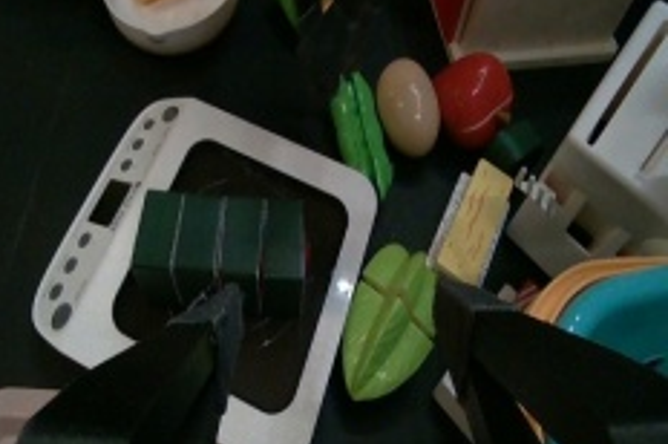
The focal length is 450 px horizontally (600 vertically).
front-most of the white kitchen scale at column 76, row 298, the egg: the white kitchen scale
